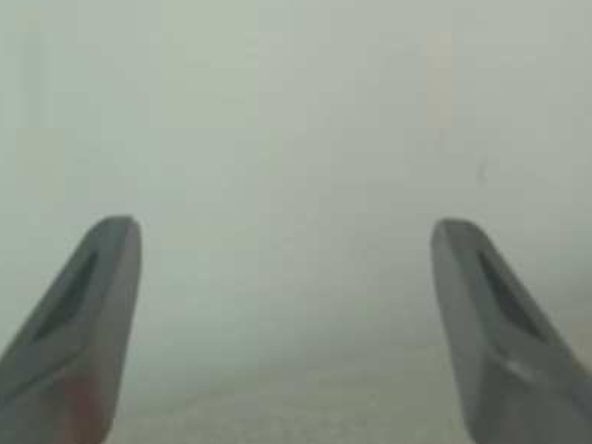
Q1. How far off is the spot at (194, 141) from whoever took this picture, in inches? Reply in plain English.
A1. 17.3 inches or so.

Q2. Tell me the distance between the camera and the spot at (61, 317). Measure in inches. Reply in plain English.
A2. I'd estimate 3.4 inches.

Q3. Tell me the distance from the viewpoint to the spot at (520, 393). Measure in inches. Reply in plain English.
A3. Maybe 3.2 inches.

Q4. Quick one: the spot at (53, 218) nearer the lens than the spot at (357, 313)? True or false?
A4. True

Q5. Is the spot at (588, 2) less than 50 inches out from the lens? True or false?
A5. True

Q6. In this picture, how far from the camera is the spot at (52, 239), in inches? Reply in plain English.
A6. Estimated at 17.3 inches.

